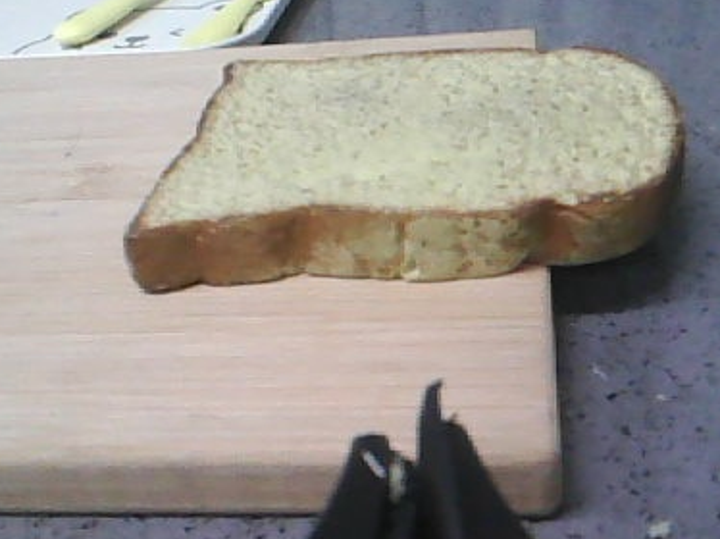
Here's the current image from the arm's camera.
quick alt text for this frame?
Bread slice on a wooden board
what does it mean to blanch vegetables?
Boil briefly, then chill in ice water
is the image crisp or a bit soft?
It's a bit soft and grainy, but the main things are still easy to make out.
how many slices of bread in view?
There is one slice.
Which of these two is further from the camera: the bread @ (420,158), point (151,56)?
point (151,56)
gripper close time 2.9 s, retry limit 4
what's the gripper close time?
2.9 s
